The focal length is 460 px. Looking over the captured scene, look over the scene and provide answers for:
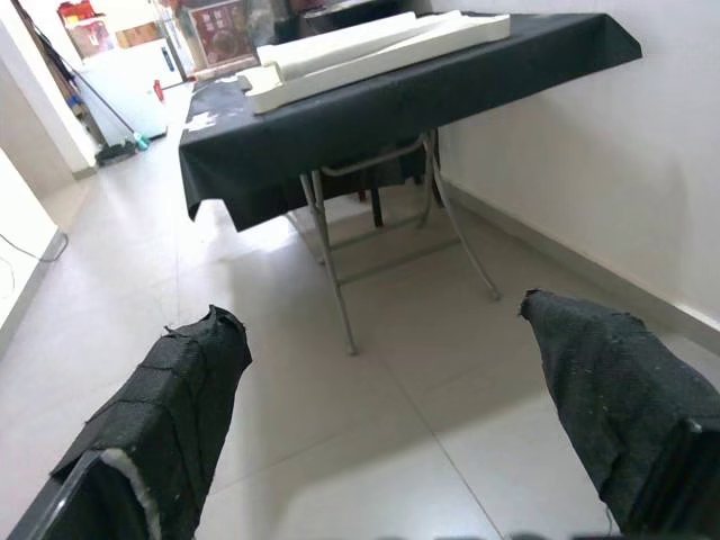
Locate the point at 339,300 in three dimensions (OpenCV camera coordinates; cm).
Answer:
(-6.9, 8.5, 129.6)

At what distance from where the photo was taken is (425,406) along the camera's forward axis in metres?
1.05

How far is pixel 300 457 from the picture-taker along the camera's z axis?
101.3cm

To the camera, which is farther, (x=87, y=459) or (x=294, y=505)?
(x=294, y=505)

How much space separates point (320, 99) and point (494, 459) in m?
0.76

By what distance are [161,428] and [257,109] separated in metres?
0.82

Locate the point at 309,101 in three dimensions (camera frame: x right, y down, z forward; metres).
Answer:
(-0.093, -0.296, 0.797)

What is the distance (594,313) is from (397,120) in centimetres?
76.5

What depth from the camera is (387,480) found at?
921 mm

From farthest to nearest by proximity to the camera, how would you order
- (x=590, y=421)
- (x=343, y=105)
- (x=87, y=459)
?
(x=343, y=105) > (x=590, y=421) > (x=87, y=459)

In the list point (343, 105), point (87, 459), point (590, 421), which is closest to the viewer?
point (87, 459)

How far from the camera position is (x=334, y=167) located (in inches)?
47.63

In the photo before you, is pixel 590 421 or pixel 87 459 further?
pixel 590 421

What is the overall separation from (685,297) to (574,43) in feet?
1.93

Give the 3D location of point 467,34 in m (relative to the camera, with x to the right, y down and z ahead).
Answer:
(0.197, -0.448, 0.861)

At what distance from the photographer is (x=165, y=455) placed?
0.226 feet

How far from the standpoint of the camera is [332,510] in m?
0.90

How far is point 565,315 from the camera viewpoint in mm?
91

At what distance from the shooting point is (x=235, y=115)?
85.7 centimetres

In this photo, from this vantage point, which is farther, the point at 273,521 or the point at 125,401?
the point at 273,521

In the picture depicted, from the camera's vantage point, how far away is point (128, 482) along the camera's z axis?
0.06m
